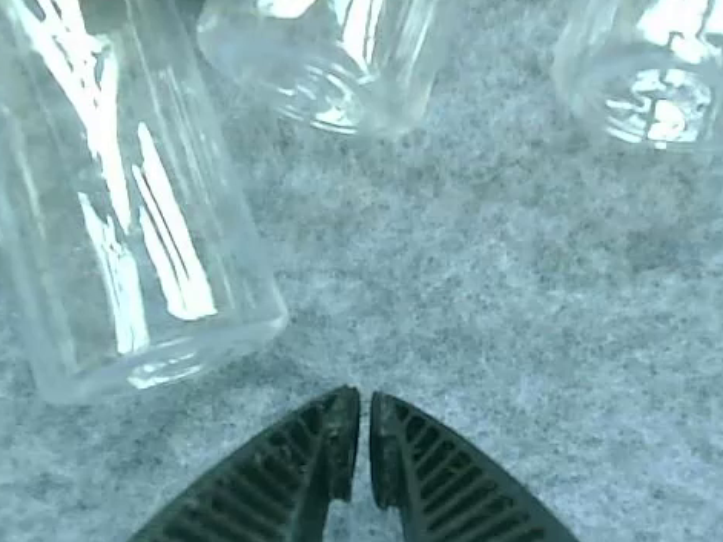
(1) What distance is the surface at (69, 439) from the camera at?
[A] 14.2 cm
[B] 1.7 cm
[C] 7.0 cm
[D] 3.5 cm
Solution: [A]
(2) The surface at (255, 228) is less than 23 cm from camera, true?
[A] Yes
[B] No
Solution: [A]
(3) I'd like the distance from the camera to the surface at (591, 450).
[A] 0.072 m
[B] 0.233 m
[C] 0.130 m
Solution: [C]
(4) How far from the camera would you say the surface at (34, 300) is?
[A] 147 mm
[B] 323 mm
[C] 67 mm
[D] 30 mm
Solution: [A]
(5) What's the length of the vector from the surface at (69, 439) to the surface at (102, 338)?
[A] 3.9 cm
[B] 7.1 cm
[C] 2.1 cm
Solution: [C]
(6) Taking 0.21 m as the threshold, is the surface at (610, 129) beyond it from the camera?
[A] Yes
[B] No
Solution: [B]
